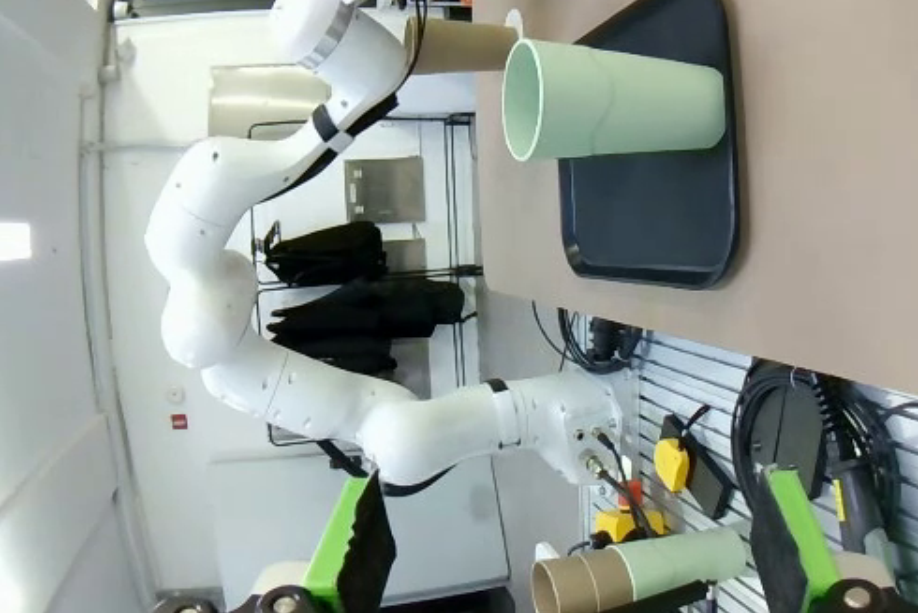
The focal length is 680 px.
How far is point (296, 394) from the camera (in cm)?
86.0
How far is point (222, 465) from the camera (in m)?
3.849
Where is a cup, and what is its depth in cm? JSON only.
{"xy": [574, 100], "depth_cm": 43.9}
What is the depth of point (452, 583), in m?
4.611
